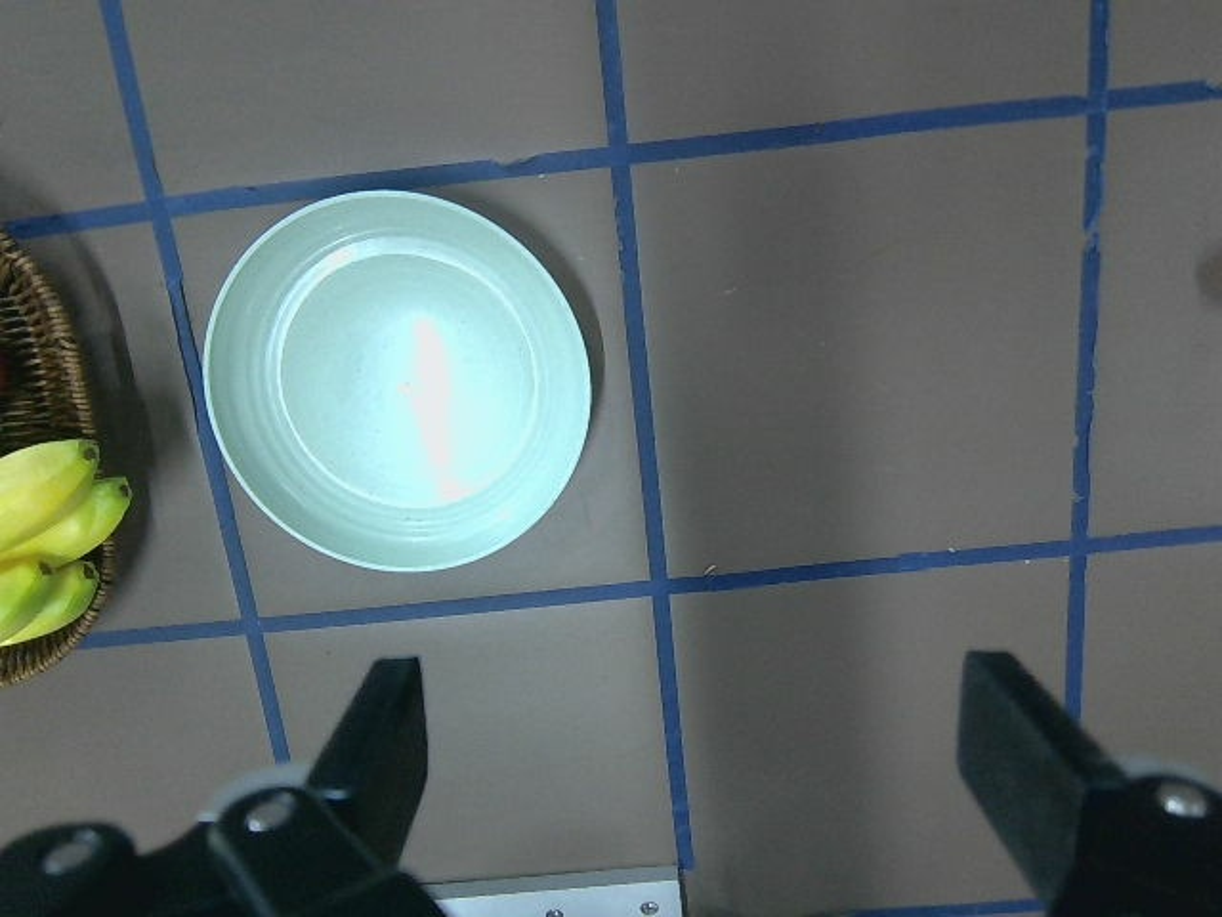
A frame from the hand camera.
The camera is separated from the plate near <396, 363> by 47.1 centimeters.
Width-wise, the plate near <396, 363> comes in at 19.6 centimeters.
